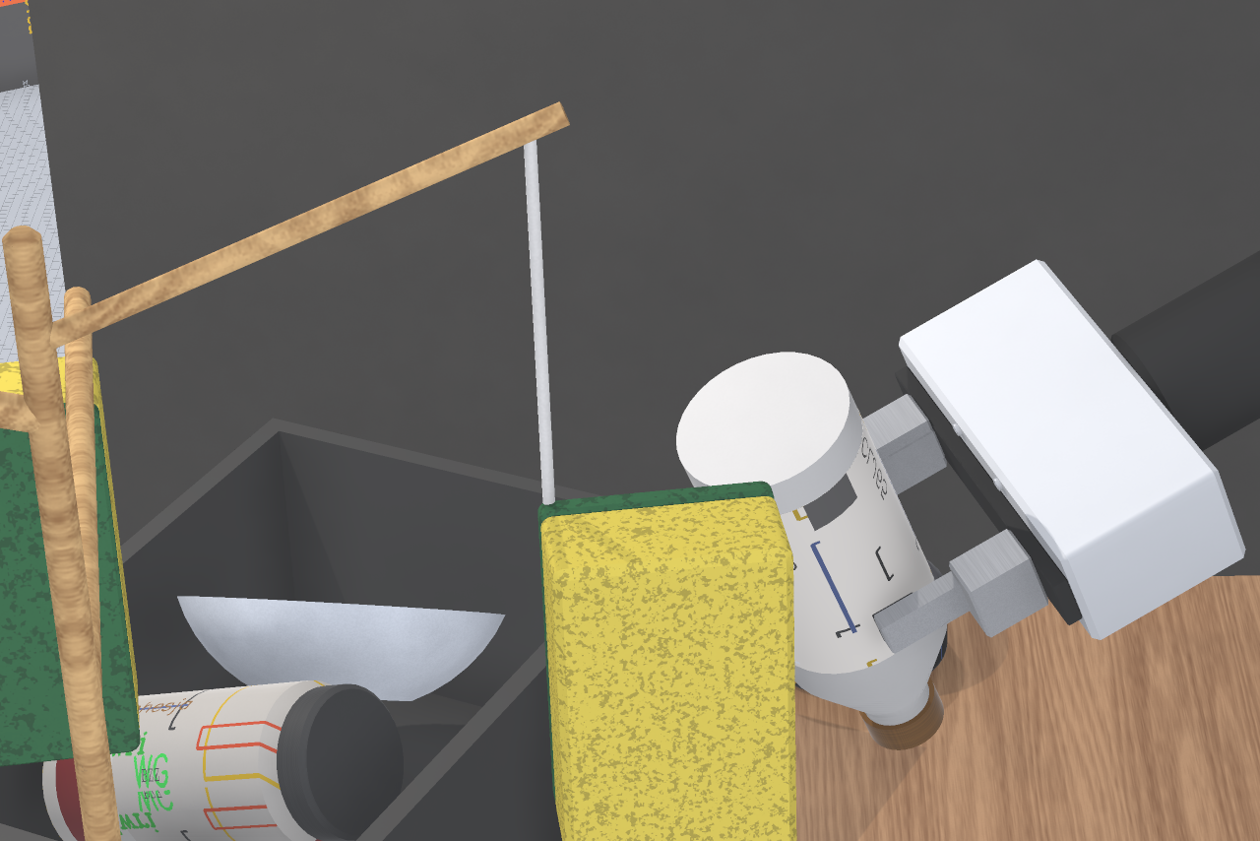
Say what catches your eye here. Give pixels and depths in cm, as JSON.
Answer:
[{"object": "jar", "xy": [247, 766], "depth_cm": 127.2}, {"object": "bottle", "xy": [828, 531], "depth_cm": 118.8}]

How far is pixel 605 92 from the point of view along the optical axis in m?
1.749

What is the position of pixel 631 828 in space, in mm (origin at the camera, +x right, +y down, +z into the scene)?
(0, 97, 812)

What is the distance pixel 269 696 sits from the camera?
1.286 meters

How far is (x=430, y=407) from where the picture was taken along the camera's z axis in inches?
72.53

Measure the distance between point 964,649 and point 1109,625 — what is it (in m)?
0.317

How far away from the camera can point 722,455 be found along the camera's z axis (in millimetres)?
1186

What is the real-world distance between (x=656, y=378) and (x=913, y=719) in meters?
0.567

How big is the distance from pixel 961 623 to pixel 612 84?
0.366 metres

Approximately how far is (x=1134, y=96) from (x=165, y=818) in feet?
2.279

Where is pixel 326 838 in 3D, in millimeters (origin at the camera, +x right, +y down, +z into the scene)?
(-113, 155, 1277)

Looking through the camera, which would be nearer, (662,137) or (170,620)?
(170,620)

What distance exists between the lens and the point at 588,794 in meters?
0.806

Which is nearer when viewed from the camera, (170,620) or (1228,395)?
(1228,395)

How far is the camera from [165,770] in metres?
1.297

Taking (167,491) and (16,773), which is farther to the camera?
(167,491)

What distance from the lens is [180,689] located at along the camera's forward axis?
144.6cm

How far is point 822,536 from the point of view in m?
1.189
